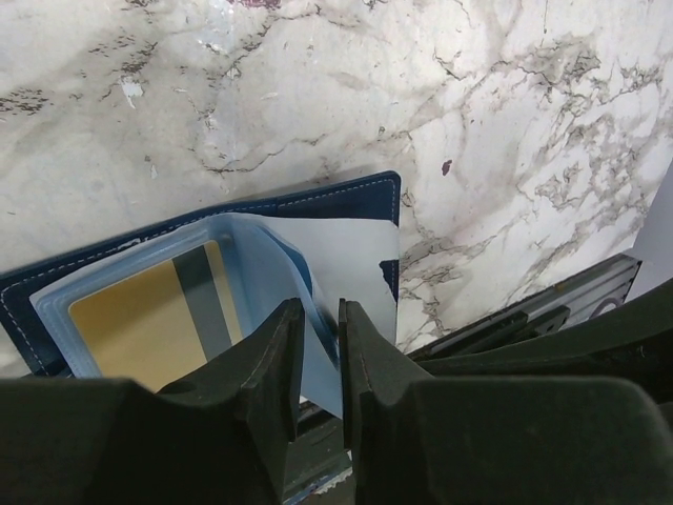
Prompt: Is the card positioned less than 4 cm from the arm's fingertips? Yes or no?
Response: no

